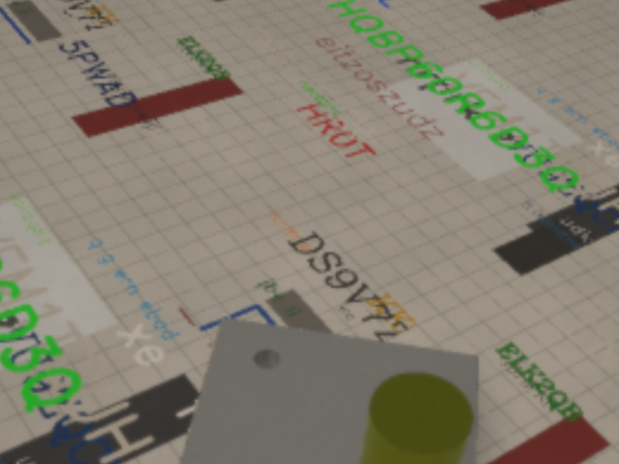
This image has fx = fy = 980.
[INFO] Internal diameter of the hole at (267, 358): 0.9 cm
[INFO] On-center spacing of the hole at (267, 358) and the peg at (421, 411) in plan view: 7.4 cm
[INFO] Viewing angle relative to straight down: 49°
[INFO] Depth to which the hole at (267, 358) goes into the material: 0.7 cm
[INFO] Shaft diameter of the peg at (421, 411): 2.7 cm
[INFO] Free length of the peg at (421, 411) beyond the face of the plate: 5.4 cm
